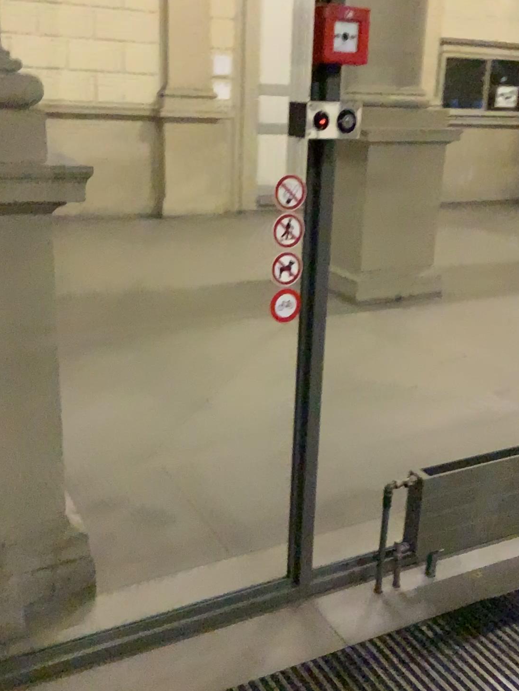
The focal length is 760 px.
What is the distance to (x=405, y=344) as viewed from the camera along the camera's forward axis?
4901mm

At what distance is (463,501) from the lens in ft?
8.19

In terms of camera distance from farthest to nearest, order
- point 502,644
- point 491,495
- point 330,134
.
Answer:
point 491,495 > point 502,644 > point 330,134

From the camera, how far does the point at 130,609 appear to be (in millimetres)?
2319

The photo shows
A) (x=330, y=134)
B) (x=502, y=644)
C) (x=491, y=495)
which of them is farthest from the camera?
(x=491, y=495)

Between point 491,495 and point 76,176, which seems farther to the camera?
point 491,495

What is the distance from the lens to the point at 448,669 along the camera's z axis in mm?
2118

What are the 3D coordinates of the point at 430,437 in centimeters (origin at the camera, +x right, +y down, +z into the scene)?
(80, 43, 354)

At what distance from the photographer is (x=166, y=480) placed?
3137mm

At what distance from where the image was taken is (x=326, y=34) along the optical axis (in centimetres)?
187

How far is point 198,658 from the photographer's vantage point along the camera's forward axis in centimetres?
214

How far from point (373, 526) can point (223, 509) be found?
574 mm

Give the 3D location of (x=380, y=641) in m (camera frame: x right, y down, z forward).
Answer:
(0.35, 0.86, 2.22)

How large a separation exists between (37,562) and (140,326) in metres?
2.83

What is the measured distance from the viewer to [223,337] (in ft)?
16.0

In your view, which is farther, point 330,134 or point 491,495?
point 491,495

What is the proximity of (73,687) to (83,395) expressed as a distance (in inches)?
80.9

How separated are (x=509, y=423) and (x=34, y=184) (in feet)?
8.69

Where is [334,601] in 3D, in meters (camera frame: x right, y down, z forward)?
(0.23, 0.80, 2.39)

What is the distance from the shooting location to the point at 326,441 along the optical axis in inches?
136

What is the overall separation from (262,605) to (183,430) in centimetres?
135

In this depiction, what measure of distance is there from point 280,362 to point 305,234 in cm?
245
